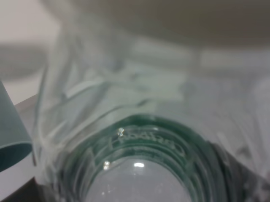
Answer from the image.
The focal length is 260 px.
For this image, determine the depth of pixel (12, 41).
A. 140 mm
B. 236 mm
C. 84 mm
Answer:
B
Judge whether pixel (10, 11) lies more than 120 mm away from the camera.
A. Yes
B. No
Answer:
A
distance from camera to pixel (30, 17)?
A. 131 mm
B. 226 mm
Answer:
B
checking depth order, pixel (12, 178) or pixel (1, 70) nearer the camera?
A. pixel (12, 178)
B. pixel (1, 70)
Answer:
B
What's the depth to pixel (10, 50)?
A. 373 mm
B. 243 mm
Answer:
B
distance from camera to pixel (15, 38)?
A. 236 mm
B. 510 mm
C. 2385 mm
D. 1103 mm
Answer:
A
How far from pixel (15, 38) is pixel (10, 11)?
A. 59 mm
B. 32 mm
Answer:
B
